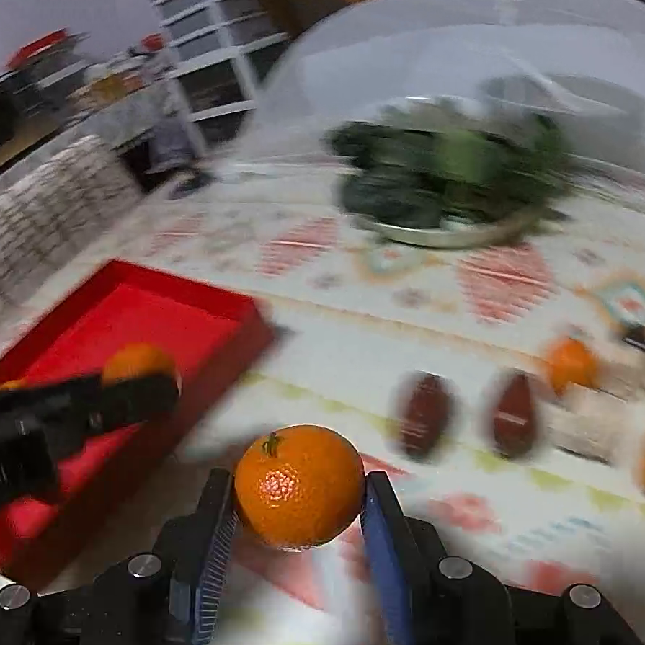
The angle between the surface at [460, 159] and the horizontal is 34 deg.
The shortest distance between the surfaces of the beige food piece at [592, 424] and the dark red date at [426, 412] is 50 mm.
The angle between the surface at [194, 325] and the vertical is 87 deg.
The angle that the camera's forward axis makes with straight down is 51 deg.
